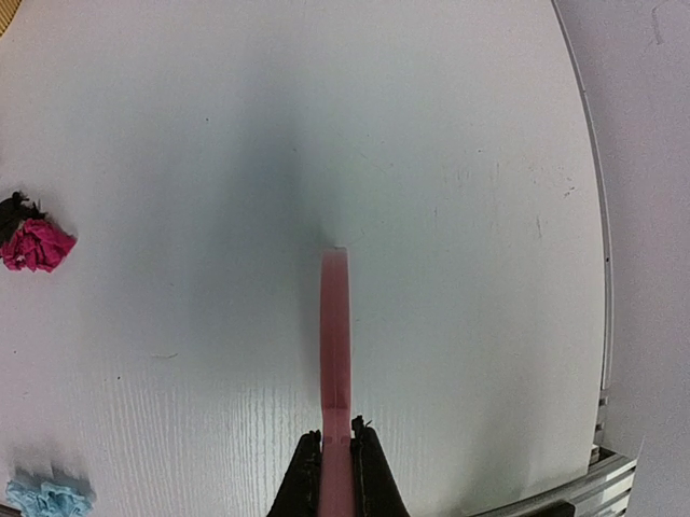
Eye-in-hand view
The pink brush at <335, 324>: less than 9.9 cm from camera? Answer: No.
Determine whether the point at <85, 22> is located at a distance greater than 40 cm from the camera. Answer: No.
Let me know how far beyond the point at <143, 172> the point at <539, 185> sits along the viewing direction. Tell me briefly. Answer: 6.4 cm farther.
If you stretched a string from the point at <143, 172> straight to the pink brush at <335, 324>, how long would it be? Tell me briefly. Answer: About 16.6 cm apart.
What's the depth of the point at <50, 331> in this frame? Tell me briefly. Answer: Maybe 20.1 cm.
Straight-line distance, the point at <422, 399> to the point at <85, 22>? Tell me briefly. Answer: Somewhere around 41.5 cm.
